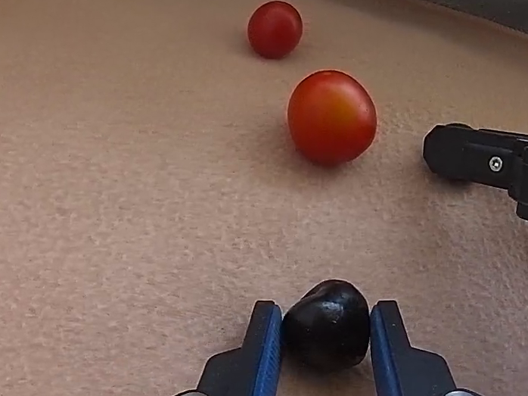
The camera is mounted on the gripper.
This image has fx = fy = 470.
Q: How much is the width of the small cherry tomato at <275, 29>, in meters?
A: It measures about 0.024 meters.
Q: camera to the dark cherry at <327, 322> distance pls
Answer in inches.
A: 4.5 inches, roughly.
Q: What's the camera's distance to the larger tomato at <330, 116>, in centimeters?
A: The camera is 15.5 centimeters from the larger tomato at <330, 116>.
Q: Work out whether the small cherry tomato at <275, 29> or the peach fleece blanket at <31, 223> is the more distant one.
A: The small cherry tomato sits farther back.
